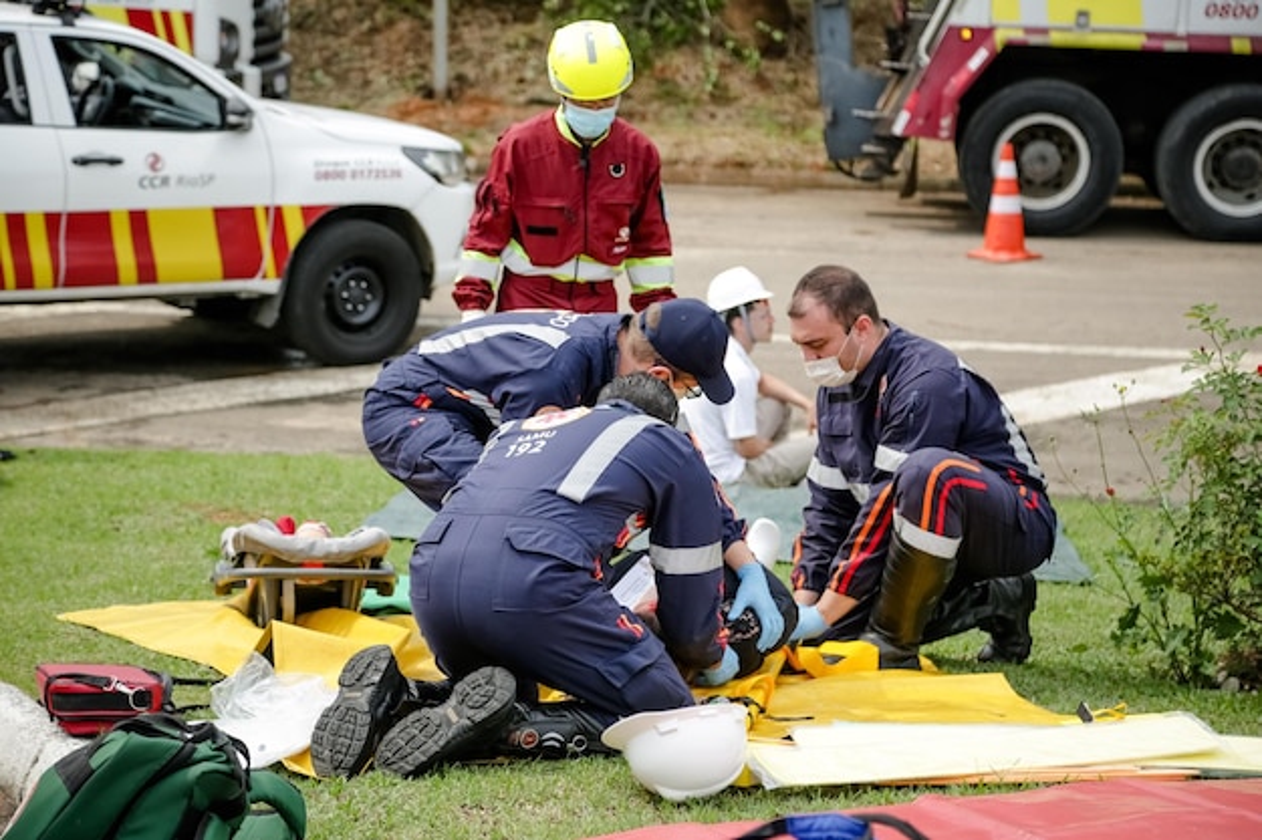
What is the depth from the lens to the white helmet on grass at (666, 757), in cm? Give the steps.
Edges: (601, 739), (747, 716)
Physical size across the view ~ 33.2 cm
Apparent size = sqrt((747 - 601)**2 + (739 - 716)**2) = 148 px
Focal length ~ 4090 px
Distance from the camera = focal length * physical size / apparent size = 4090 * 33.2 / 148 = 917.5 cm
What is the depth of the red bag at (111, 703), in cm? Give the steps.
Edges: (39, 700), (171, 700)
Physical size across the view ~ 31.9 cm
Apparent size = 171 - 39 = 132 px
Distance from the camera = focal length * physical size / apparent size = 4090 * 31.9 / 132 = 988.4 cm
